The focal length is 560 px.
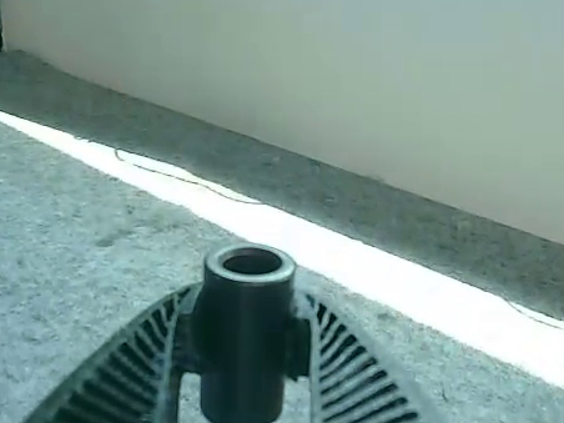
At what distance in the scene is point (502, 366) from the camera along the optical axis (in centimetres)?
32.6

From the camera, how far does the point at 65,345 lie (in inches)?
11.91

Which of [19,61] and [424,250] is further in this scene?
[19,61]

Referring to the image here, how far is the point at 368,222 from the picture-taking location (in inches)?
17.78

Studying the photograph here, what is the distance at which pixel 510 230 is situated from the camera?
0.467 metres

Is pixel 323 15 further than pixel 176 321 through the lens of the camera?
Yes

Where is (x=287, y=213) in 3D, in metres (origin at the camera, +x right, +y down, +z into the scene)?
(0.004, 0.002, 0.450)

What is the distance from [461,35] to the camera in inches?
17.33

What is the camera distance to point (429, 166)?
1.619 feet

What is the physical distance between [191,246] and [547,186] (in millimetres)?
282

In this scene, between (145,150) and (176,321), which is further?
(145,150)

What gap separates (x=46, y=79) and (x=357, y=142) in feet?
1.275

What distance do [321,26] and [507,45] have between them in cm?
15.8

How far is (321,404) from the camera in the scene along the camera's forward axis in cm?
9.1

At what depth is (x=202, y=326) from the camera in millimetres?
115

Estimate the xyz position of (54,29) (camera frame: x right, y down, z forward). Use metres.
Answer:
(-0.278, -0.222, 0.680)

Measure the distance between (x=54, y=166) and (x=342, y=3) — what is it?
28.3cm

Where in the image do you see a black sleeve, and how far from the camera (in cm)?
[241, 336], 11.1 cm
